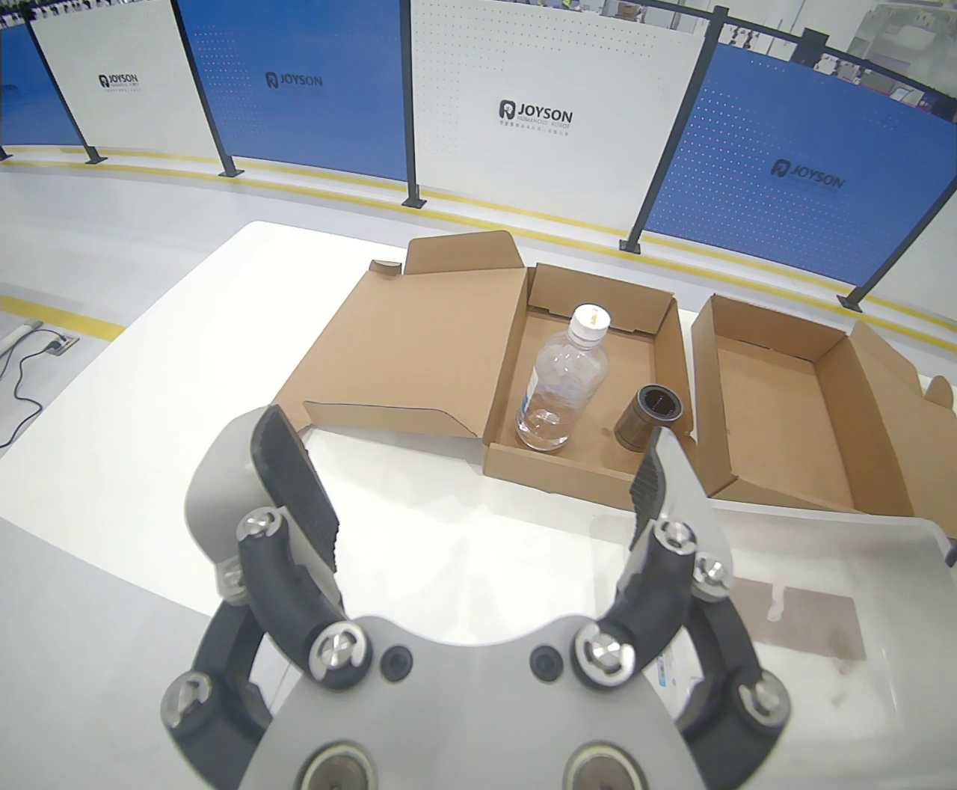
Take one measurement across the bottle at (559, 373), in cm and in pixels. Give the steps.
Actual span ≈ 6.2 cm
Opposite edges: (536, 359), (593, 394)
Span in the image = √((593 − 536)² + (394 − 359)²) = 67 px
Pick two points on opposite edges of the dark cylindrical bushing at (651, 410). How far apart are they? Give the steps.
Actual span ≈ 8.2 cm
Opposite edges: (620, 443), (671, 391)
Span in the image = √((671 − 620)² + (443 − 391)²) = 73 px
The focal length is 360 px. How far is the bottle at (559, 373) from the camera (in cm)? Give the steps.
Distance from the camera = focal length × actual span / span in the image = 360 × 6.2 / 67 = 33.3 cm
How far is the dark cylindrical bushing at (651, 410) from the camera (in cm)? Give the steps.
Distance from the camera = focal length × actual span / span in the image = 360 × 8.2 / 73 = 40.4 cm
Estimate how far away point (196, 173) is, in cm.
252.6
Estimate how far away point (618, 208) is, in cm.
210.4
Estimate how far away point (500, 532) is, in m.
0.37
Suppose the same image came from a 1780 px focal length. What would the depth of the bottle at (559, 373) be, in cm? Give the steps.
Distance from the camera = focal length × actual span / span in the image = 1780 × 6.2 / 67 = 164.7 cm
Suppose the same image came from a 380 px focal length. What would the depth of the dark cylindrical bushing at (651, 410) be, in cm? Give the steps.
Distance from the camera = focal length × actual span / span in the image = 380 × 8.2 / 73 = 42.7 cm
